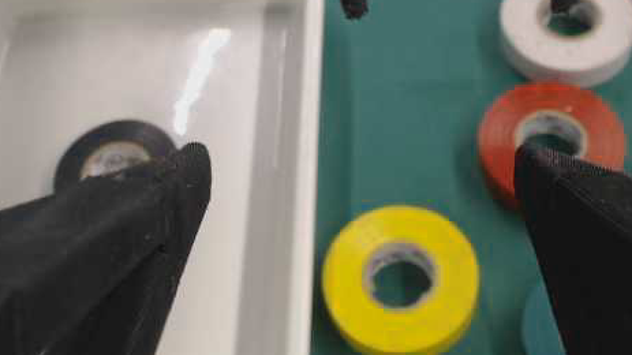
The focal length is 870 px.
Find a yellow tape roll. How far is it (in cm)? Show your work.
Position in the image: (393, 335)
Edges: (324, 285), (478, 285)
Size in pixels = 478 - 324 = 154 px
True size: about 7.3 cm
Depth = focal length * true size / size in pixels = 870 * 7.3 / 154 = 41.2 cm
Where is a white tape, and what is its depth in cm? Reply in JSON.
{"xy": [584, 59], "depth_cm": 47.2}
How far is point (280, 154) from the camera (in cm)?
47.4
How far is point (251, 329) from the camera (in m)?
0.42
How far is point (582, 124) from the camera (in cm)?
44.9
